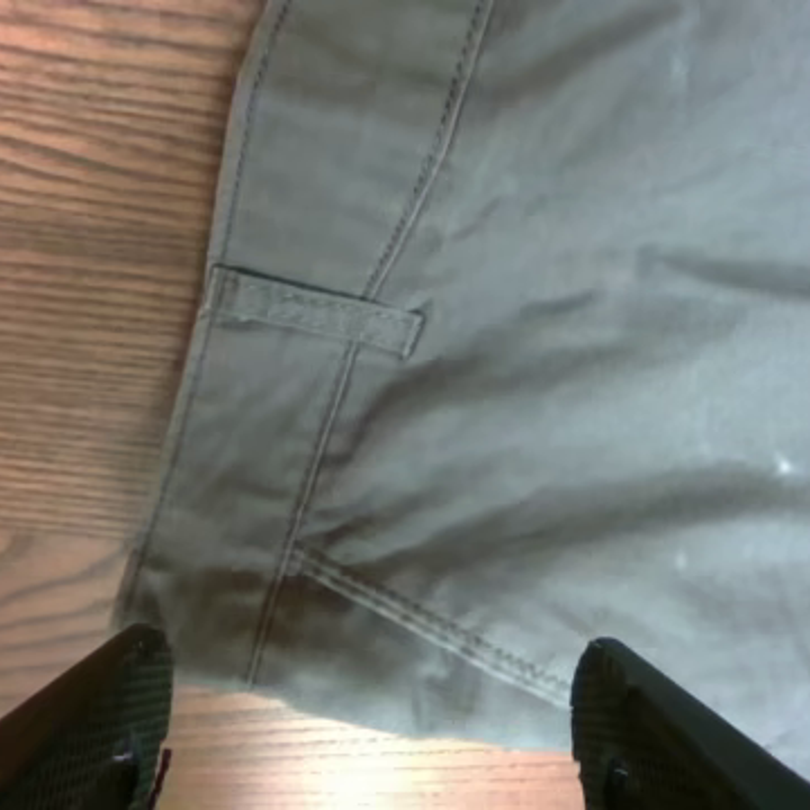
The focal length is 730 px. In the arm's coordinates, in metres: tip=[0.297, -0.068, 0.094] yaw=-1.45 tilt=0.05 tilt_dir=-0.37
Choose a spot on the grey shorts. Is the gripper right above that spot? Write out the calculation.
Grey shorts: at (637, 383)
Where the gripper would land: (366, 378)
Error right in the picture ≈ 0.071 m
Error up in the picture ≈ -0.003 m
Picture right, in the arm's axes = (cos(yaw), sin(yaw)) = (cos(-1.45), sin(-1.45)) = (0.121, -0.993)
Picture up, in the arm's axes = (-sin(yaw), cos(yaw)) = (0.993, 0.121)
Move = error right · picture right + error up · picture up = 0.071 · (0.121, -0.993) + (-0.003) · (0.993, 0.121) = (0.006, -0.071) m
New position = tip + move = (0.297, -0.068) + (0.006, -0.071) = (0.303, -0.139) m
Distance to move = √(0.006² + (-0.071)²) = 0.071 m
Lined up (within 0.02 m)? 0.071 ≥ 0.02, so no
